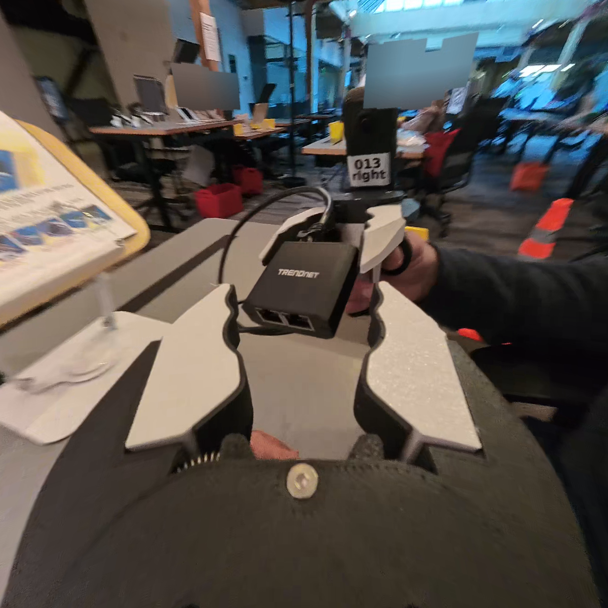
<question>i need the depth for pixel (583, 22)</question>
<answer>About 15.1 feet.</answer>
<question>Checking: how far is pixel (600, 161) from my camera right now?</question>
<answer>About 9.2 feet.</answer>
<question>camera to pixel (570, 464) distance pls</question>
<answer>About 0.8 feet.</answer>
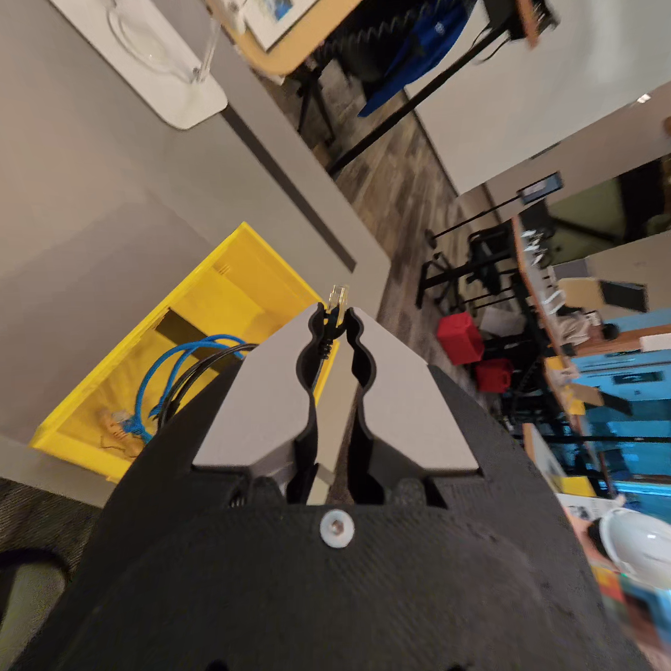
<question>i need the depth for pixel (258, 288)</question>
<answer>About 1.4 feet.</answer>
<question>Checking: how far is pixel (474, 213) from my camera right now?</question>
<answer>About 16.1 feet.</answer>
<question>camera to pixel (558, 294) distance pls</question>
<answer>About 7.3 feet.</answer>
